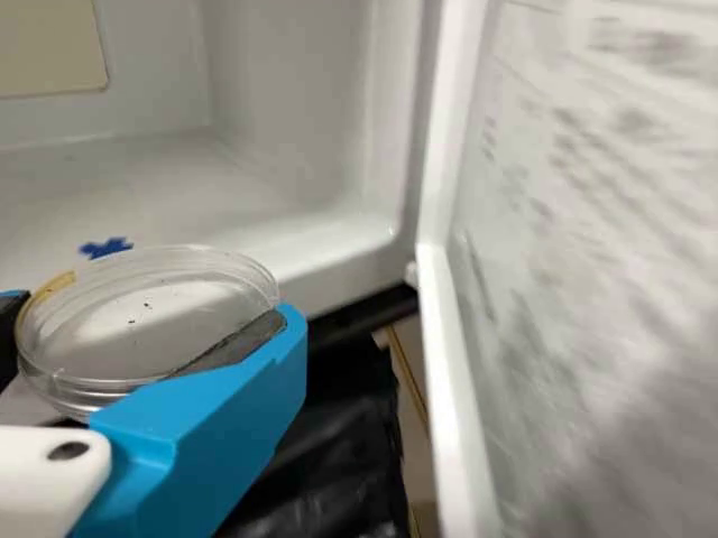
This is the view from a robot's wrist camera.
[INFO] 3D distance between the spot at pixel (387, 286) and the spot at pixel (46, 77): 0.288 m
[INFO] extra depth of the spot at pixel (46, 77) over the spot at pixel (387, 286): 0.082 m
[INFO] direct distance the spot at pixel (137, 46)–the spot at pixel (393, 305): 0.273 m
